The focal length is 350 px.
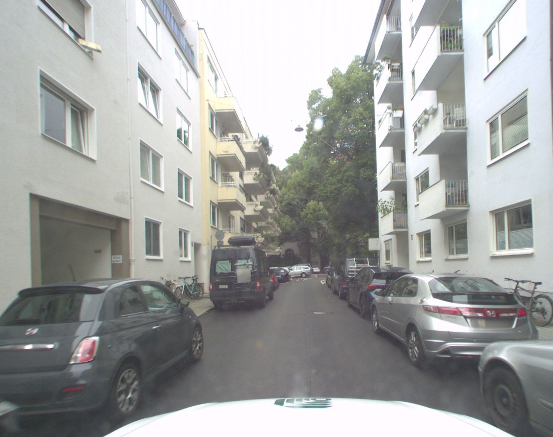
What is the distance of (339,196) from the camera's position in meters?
29.9

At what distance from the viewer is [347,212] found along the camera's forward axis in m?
32.6

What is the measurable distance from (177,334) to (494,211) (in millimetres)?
9763

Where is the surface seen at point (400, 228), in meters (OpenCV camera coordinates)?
(6.61, 0.54, 18.24)

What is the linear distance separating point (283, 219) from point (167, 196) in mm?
43573

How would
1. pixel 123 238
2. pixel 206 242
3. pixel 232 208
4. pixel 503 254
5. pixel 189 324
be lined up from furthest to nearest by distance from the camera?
1. pixel 232 208
2. pixel 206 242
3. pixel 123 238
4. pixel 503 254
5. pixel 189 324

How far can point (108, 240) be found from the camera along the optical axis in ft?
38.1

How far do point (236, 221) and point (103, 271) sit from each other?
651 inches

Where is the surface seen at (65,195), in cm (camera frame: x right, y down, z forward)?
(-509, -49, 897)

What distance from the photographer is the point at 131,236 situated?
12055 mm

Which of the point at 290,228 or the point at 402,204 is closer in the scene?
the point at 402,204

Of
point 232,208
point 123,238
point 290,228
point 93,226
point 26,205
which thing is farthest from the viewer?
point 290,228

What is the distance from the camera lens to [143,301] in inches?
179

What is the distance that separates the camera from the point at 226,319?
10639 millimetres

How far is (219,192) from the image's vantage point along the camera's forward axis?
22.5m

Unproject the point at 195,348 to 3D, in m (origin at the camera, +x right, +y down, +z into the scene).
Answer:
(-1.37, 2.18, 5.80)

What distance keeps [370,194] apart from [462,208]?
21.9 metres

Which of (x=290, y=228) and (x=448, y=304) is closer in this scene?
(x=448, y=304)

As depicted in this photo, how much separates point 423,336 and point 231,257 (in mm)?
8953

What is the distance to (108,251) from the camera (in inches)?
455

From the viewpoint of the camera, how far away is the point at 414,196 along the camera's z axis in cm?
1736

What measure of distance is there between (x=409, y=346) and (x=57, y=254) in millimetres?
11197

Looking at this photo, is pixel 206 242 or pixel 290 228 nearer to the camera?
pixel 206 242
